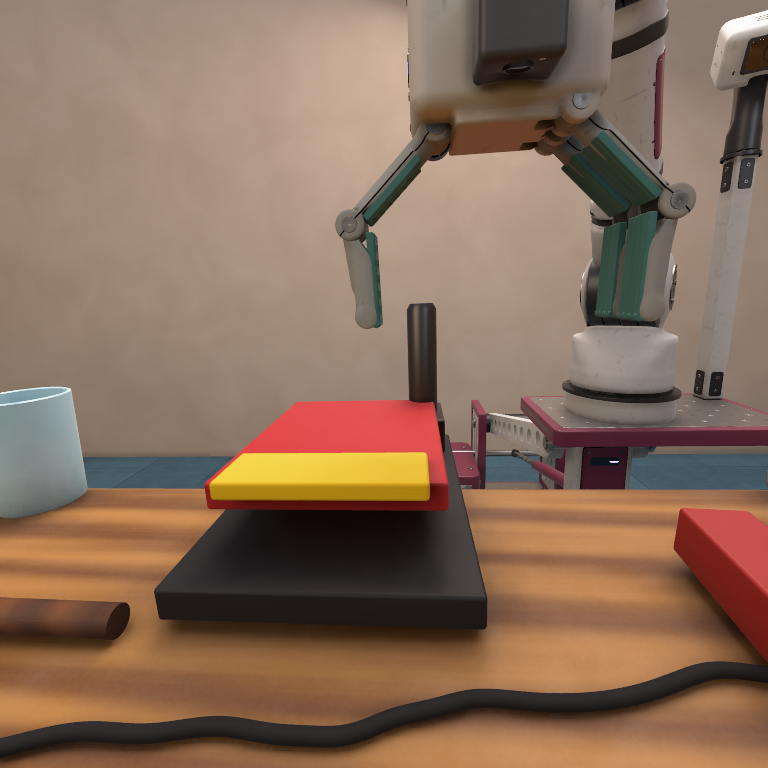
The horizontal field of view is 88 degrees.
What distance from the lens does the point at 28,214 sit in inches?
88.46

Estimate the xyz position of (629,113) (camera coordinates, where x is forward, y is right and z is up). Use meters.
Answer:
(0.454, 0.281, 0.310)

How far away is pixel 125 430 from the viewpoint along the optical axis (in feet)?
8.173

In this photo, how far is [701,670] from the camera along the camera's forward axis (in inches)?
6.35

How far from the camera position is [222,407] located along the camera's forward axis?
240.7 centimetres

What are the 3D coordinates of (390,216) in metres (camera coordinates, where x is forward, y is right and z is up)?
(2.099, 0.034, 0.887)

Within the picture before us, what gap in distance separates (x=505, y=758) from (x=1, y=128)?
10.837 feet

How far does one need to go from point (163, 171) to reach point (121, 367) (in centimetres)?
115.2

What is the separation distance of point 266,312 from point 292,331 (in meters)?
0.181

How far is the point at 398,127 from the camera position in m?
2.006

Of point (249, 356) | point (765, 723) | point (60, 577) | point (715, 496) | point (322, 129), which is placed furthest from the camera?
point (249, 356)

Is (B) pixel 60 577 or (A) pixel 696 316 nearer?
(B) pixel 60 577

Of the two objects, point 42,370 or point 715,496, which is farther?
point 42,370

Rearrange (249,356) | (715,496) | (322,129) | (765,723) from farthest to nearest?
(249,356), (322,129), (715,496), (765,723)

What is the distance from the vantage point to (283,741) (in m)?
0.143

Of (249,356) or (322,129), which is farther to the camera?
(249,356)

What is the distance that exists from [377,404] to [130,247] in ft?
8.189

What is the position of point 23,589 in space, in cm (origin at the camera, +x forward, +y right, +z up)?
(23.2, -21.1, -12.0)

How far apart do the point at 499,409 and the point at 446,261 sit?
0.881 m

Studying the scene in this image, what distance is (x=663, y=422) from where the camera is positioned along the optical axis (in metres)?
0.589

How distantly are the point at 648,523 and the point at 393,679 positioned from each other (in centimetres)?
20.9

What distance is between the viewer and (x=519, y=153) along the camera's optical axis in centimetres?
198.8

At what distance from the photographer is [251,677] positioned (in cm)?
17.2
